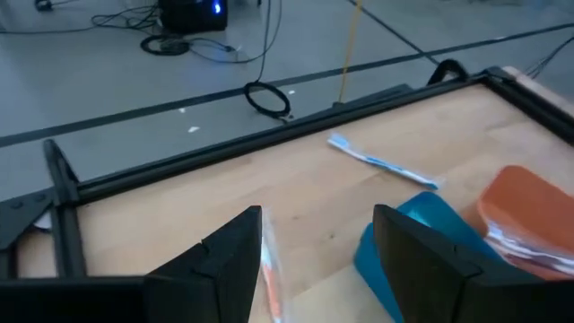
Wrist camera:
What's the 3D distance the point at (x=87, y=168) to the point at (x=558, y=42)?
~480 cm.
Which has the larger distance to the camera, the point at (x=183, y=272) or the point at (x=326, y=15)?
The point at (x=326, y=15).
Please verify whether the lens is less than 100 cm from the point at (x=74, y=18).
No.
Is it the case that the point at (x=308, y=210) is closer to the camera than the point at (x=558, y=42)?
Yes.
